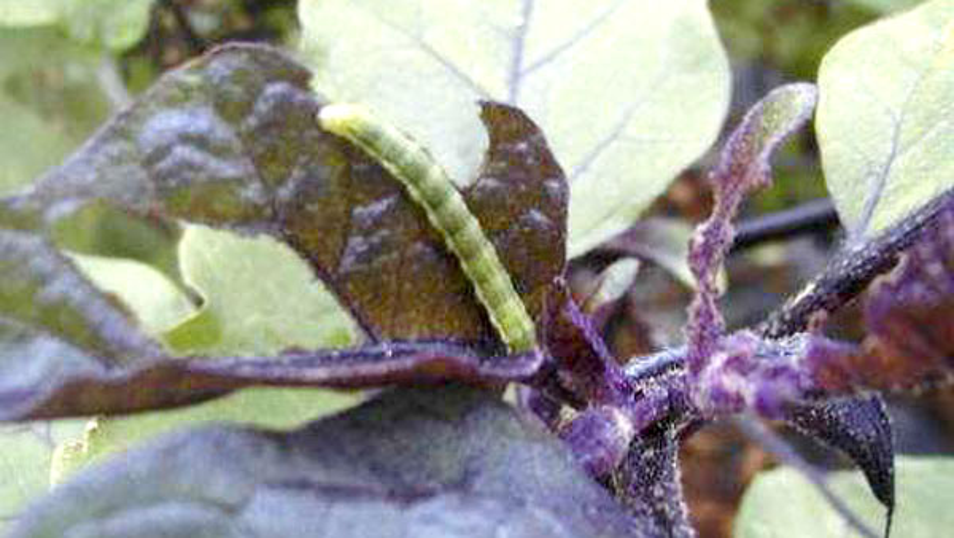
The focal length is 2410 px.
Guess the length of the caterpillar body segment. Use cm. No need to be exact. 3 centimeters
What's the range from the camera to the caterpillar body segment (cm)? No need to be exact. 21 centimeters
